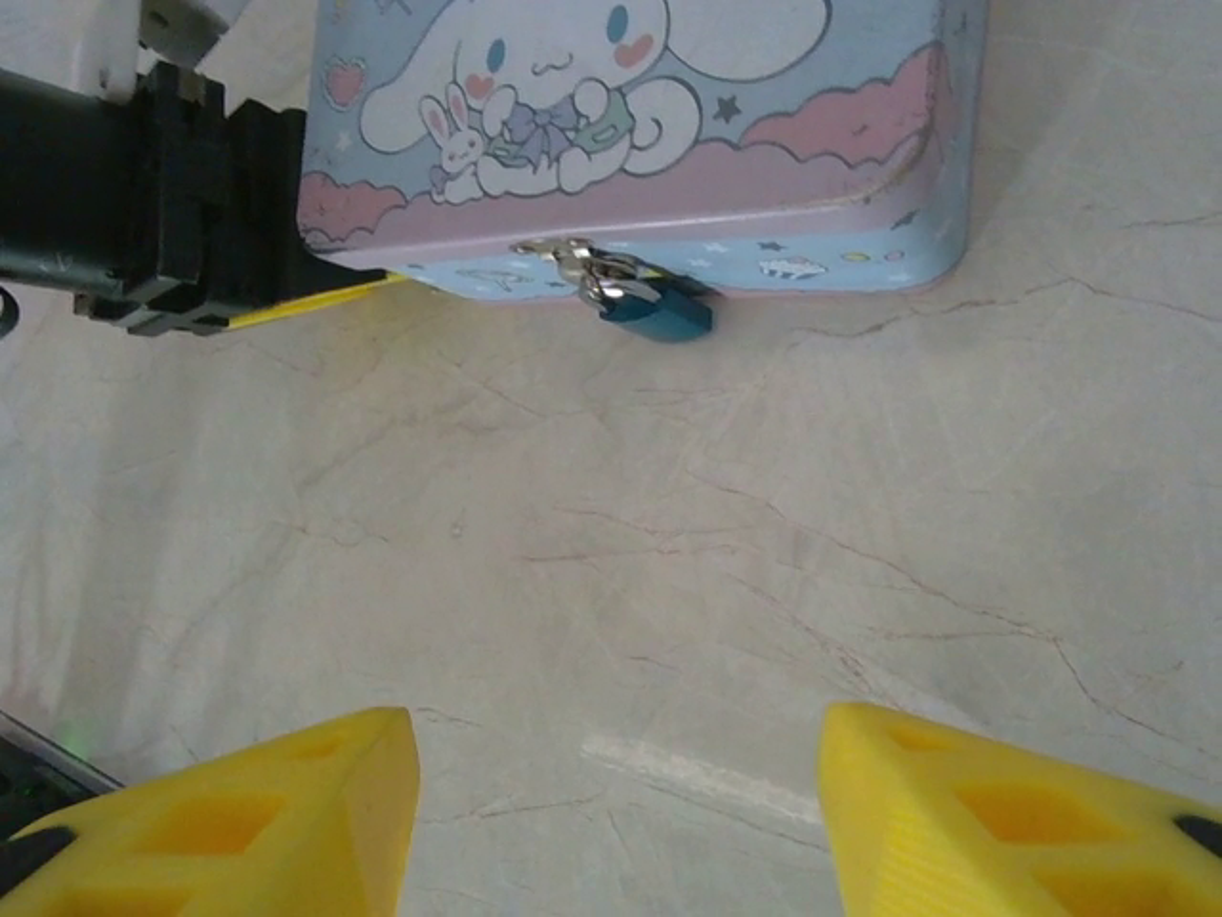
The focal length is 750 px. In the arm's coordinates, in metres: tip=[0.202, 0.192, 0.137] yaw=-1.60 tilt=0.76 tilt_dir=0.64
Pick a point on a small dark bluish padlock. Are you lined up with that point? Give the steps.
Small dark bluish padlock: pixel (659, 312)
Spot straight below the gripper: (854, 636)
Gap right in the picture ~ -0.044 m
Gap up in the picture ~ 0.090 m
Picture right, in the arm's axes = (cos(yaw), sin(yaw)) = (cos(-1.60), sin(-1.60)) = (-0.029, -1.000)
Picture up, in the arm's axes = (-sin(yaw), cos(yaw)) = (1.000, -0.029)
Move = gap right * picture right + gap up * picture up = -0.044 * (-0.029, -1.000) + 0.090 * (1.000, -0.029) = (0.091, 0.041) m
Target = tip + move = (0.202, 0.192) + (0.091, 0.041) = (0.293, 0.233) m
Distance to move = sqrt(0.091**2 + 0.041**2) = 0.100 m
Lined up (within 0.02 m)? 0.100 >= 0.02, so no
